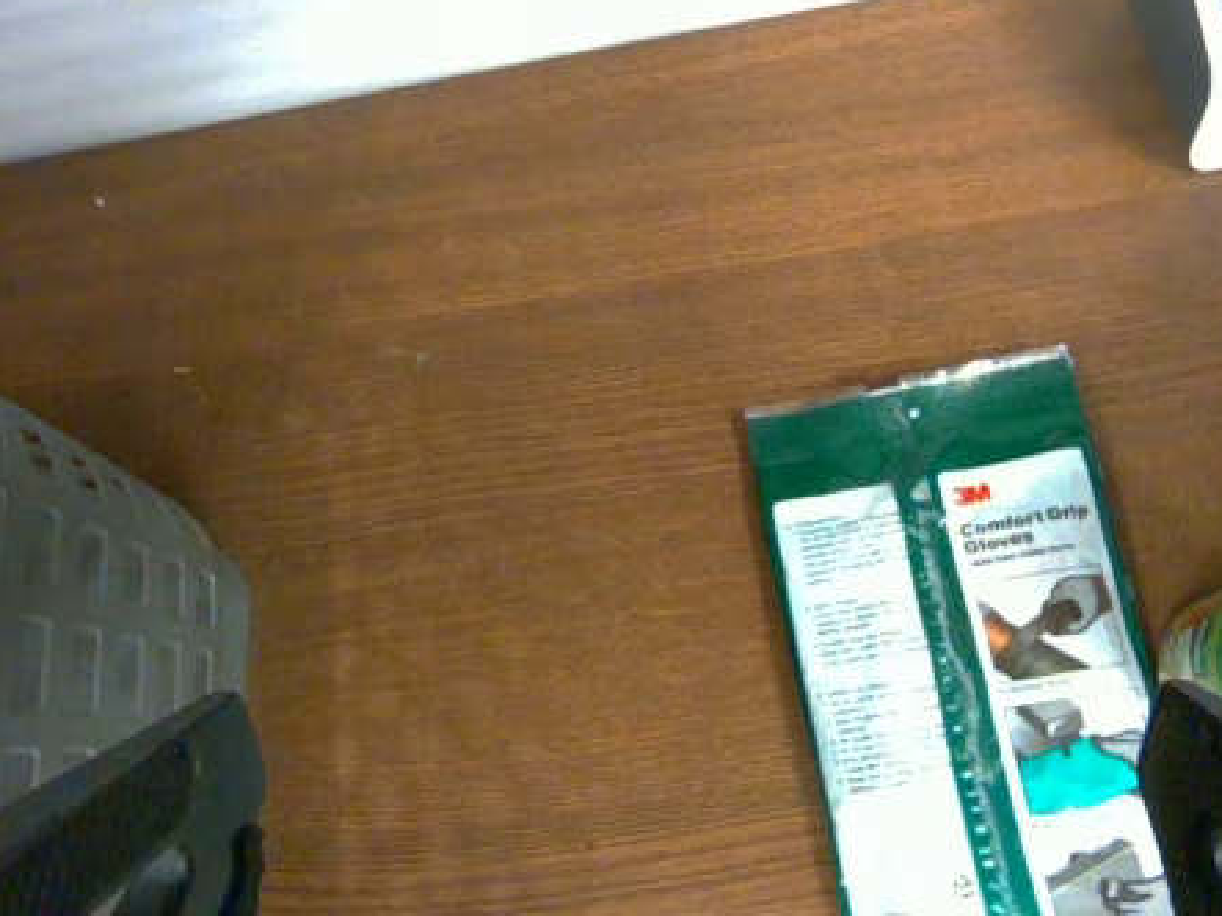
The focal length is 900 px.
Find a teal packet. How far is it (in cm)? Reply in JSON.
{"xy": [939, 528], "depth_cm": 36.8}
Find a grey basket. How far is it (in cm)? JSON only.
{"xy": [37, 600], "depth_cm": 25.9}
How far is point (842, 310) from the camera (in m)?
0.42
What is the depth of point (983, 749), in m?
0.34
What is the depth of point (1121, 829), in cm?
32.2
